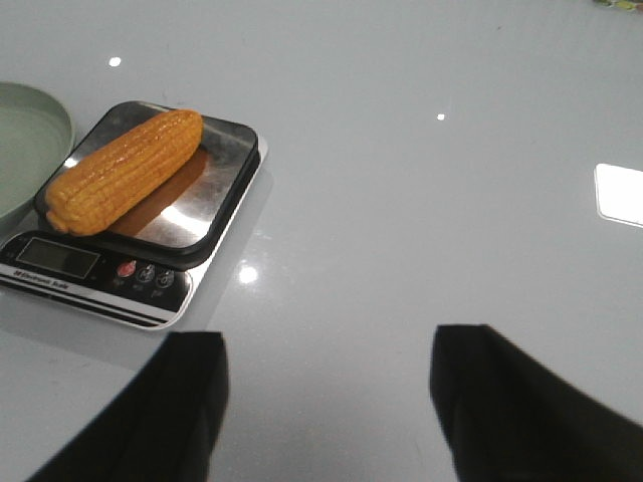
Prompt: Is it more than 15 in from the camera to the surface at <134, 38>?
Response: yep

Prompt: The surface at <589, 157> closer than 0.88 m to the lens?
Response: yep

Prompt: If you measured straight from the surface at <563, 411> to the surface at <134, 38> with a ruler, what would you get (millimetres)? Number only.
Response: 600

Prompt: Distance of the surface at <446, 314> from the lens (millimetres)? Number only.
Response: 361

